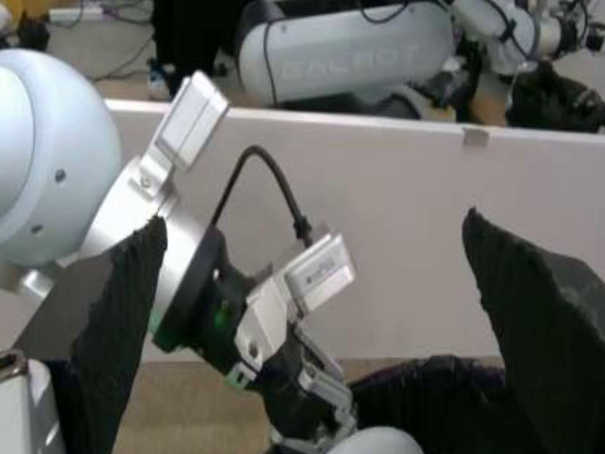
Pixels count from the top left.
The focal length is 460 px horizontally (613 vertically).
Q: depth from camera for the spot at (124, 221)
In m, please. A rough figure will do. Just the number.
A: 0.27
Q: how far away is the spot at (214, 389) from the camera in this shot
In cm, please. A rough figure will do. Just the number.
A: 87
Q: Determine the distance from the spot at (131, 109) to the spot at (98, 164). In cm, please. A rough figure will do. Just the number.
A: 44
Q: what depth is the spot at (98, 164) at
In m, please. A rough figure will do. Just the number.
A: 0.27
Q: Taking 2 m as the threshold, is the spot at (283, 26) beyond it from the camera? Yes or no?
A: no
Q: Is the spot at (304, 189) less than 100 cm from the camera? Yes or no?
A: yes
